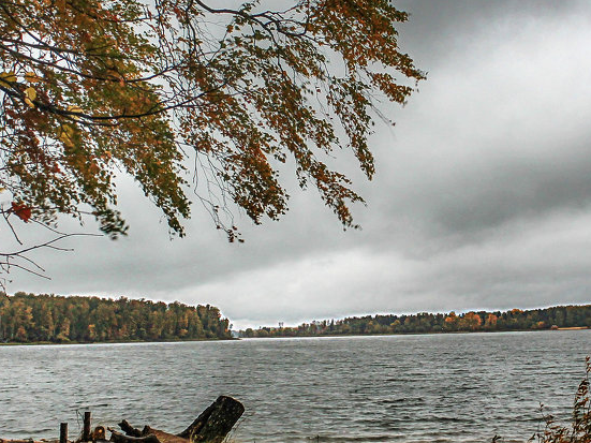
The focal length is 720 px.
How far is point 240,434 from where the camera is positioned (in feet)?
111

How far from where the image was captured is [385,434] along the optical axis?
32.6 meters

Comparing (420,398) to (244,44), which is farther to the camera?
(420,398)

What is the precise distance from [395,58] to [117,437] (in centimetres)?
1185

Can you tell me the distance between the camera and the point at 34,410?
148 ft

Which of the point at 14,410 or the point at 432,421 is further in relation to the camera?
the point at 14,410

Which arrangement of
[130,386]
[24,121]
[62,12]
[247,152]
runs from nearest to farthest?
[24,121]
[62,12]
[247,152]
[130,386]

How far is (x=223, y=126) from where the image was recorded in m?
7.67

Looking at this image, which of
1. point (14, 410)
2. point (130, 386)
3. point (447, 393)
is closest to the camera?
point (14, 410)

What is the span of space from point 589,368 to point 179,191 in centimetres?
509

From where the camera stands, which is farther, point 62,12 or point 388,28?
point 388,28

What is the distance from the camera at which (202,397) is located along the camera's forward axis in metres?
52.5

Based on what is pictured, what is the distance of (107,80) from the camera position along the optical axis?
4989 millimetres

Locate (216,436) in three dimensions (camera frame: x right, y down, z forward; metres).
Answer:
(-1.63, 4.48, 16.01)

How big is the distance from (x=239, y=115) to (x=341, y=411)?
37.0 metres

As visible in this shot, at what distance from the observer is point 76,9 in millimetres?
6247

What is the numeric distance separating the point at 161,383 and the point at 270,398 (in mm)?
18522

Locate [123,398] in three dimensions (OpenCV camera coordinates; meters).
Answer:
(-11.78, 12.13, 53.09)

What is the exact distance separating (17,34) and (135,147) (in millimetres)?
1518

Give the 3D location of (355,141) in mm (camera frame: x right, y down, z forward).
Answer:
(721, -965, 8470)

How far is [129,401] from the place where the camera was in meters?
50.2

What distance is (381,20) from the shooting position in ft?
26.1

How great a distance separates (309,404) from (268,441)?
650 inches
